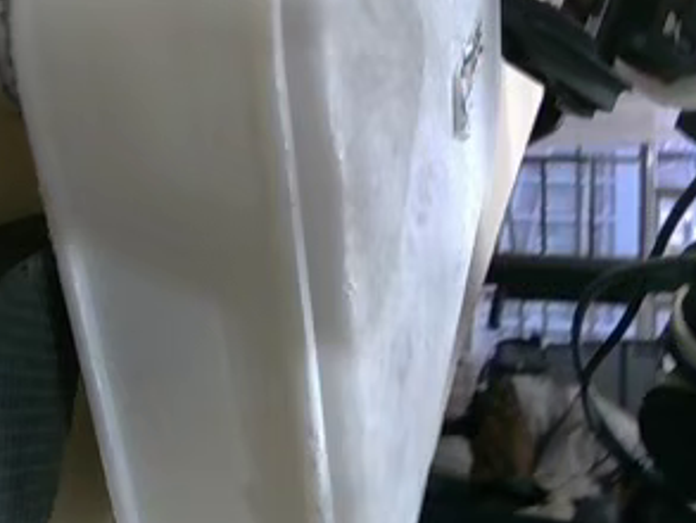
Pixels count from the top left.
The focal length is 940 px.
the box at column 271, row 193 depth (m)	0.069
Distance (the point at column 281, row 96, the box at column 271, row 193) (m)	0.007
lens-to-point at column 281, row 96 distance (m)	0.066
the point at column 160, row 367 to the point at column 32, row 407 dist (m)	0.011
